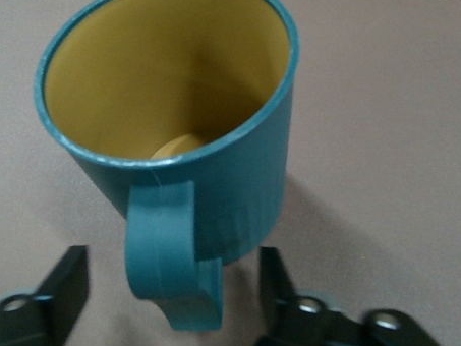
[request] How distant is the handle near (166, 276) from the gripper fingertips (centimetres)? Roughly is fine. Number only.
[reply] 7
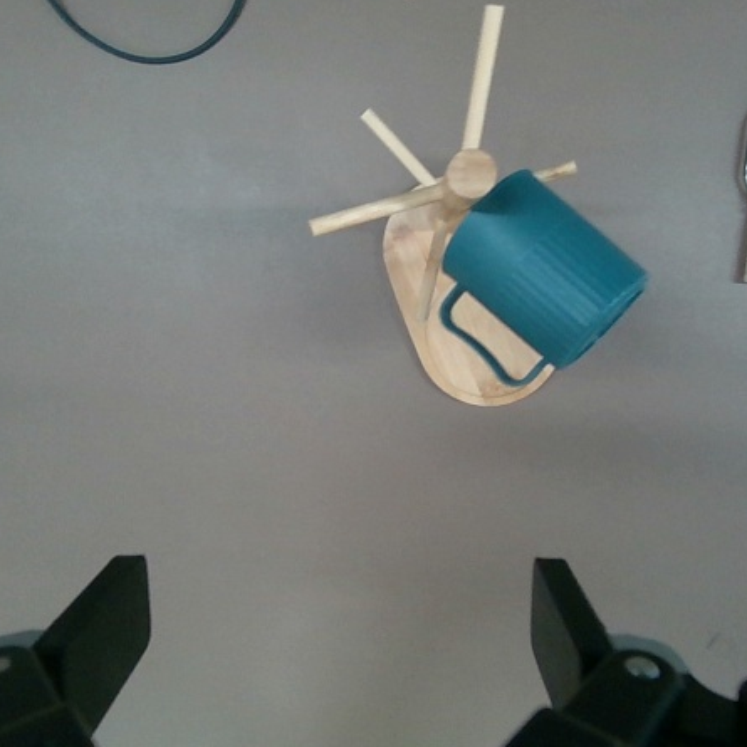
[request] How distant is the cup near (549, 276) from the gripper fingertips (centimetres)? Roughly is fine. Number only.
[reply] 23
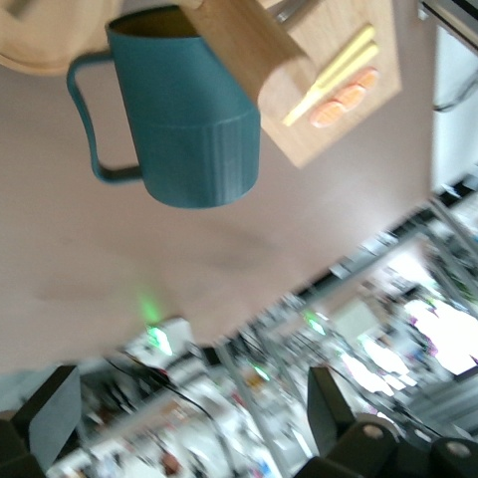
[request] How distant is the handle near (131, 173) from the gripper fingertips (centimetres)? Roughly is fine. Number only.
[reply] 15
